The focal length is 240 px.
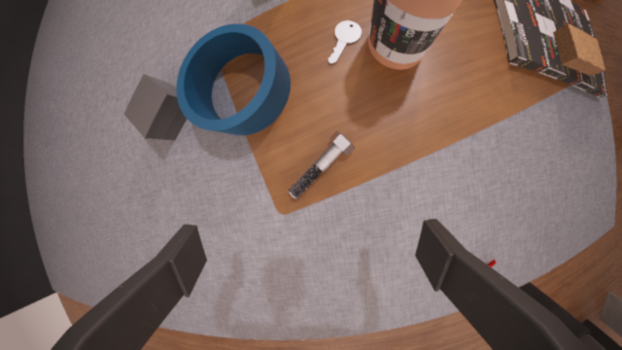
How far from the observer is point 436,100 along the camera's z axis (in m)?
0.190

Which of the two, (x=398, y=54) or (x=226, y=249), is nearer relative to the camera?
(x=398, y=54)

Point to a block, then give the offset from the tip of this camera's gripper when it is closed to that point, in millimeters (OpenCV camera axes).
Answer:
[155,109], offset (-143, -93, 77)

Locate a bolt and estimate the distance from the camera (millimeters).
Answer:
(322, 163), 195 millimeters

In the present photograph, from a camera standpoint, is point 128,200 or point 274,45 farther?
point 128,200

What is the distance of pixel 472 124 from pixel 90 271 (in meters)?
0.625

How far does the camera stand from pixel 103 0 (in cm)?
25.2

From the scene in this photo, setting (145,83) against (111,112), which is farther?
(111,112)

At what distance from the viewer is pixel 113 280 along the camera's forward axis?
27.8 centimetres

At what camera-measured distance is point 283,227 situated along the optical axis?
0.221m

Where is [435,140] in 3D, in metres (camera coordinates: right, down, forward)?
(0.112, -0.031, 0.193)

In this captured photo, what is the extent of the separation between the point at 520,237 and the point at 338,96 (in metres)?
0.246

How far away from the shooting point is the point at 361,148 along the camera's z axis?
8.05 inches

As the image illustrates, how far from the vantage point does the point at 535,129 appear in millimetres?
173

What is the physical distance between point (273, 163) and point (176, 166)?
116 millimetres

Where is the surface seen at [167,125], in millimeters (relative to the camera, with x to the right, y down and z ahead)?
(-144, -49, 208)

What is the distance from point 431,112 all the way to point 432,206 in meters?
0.086

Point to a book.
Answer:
[535,45]

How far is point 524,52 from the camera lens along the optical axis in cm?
15.1

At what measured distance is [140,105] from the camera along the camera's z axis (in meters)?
0.186

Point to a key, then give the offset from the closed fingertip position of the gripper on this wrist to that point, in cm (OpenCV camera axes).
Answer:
(345,38), offset (3.2, -15.8, 8.9)
